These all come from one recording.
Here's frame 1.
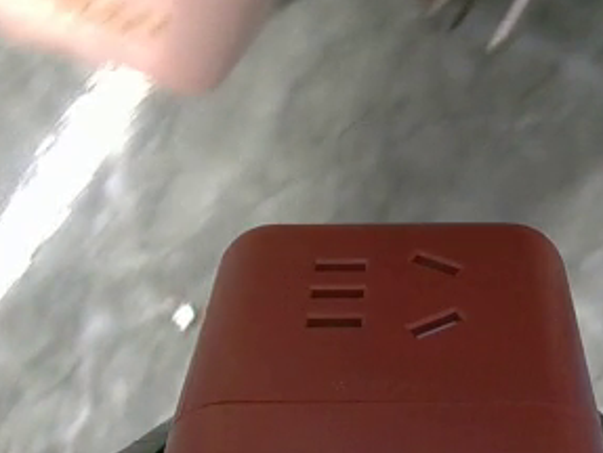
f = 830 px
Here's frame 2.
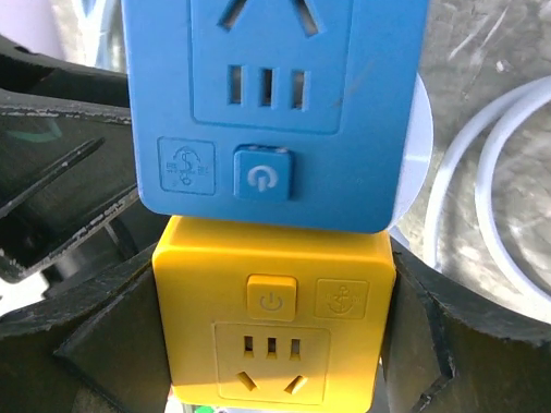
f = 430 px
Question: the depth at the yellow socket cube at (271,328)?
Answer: Looks like 4.3 inches.

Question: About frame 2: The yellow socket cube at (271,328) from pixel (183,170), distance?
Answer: I get 1.8 inches.

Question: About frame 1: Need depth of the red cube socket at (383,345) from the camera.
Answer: It's 4.3 inches away.

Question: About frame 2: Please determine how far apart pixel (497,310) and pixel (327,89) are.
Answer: It's about 2.0 inches.

